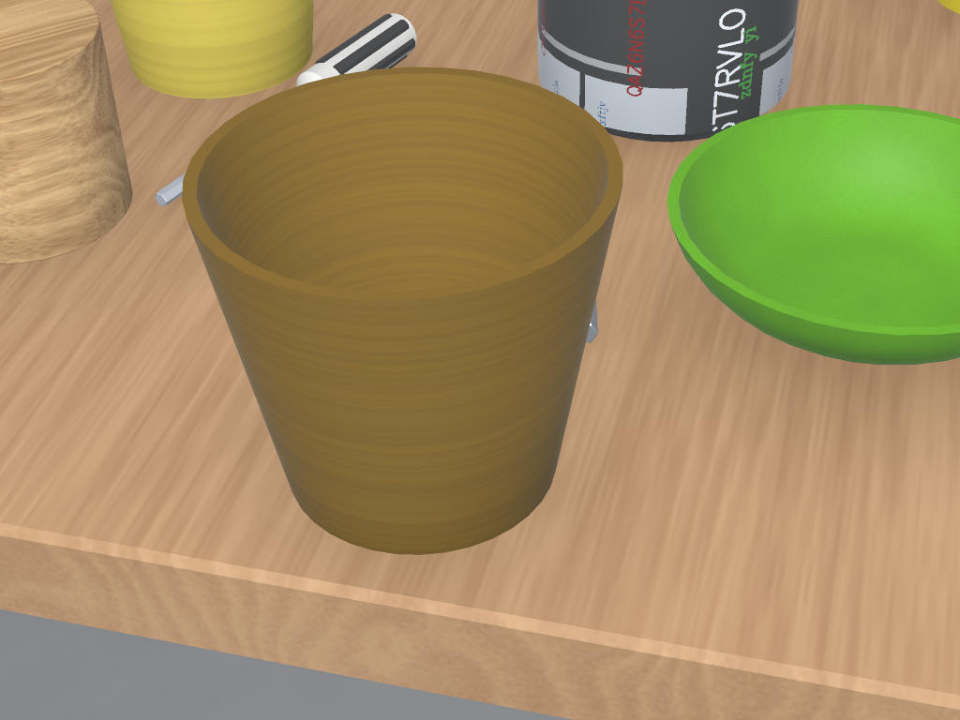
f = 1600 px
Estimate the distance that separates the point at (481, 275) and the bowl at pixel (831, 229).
roughly 0.115 m

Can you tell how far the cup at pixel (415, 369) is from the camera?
0.308 m, roughly.

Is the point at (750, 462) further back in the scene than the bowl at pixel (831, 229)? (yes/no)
No.

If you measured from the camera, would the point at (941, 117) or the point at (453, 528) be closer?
The point at (453, 528), by the look of it.

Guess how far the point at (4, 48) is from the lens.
Estimated at 0.428 m.

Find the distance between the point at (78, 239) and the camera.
Maybe 0.451 m.

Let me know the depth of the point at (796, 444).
It's roughly 0.379 m from the lens.

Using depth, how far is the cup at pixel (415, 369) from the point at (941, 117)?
roughly 0.205 m

